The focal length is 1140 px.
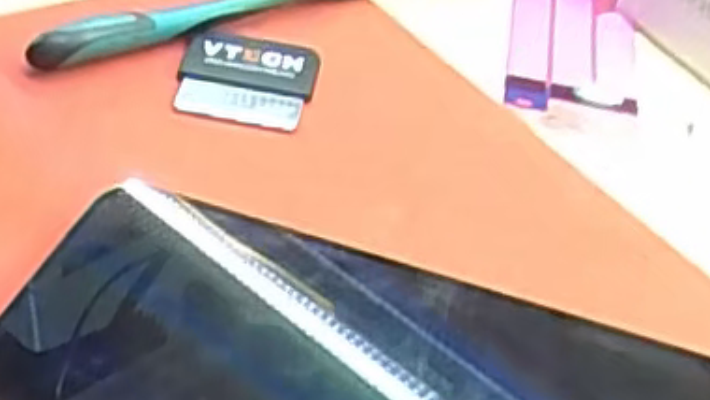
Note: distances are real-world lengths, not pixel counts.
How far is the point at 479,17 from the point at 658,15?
0.213ft

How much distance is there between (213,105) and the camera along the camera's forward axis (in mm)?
326

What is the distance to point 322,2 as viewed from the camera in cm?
37.3

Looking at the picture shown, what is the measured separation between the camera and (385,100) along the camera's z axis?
0.338 meters

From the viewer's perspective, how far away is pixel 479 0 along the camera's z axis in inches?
16.45

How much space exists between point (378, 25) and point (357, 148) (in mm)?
64

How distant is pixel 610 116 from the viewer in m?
0.362

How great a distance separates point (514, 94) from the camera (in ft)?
1.192

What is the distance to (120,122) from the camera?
0.309 meters

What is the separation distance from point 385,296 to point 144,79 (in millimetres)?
116

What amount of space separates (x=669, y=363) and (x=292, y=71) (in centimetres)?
14.1

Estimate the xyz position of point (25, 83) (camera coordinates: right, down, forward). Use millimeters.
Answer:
(-96, -34, 324)

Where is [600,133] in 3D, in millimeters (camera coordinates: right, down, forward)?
(73, -20, 358)

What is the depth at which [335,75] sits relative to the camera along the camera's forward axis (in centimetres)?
34.5

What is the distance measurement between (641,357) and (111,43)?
17.3 centimetres

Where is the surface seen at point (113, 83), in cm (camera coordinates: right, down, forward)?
(-7.0, -3.4, 32.8)

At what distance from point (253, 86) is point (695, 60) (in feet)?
0.469

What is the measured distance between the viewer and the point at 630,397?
24.0cm
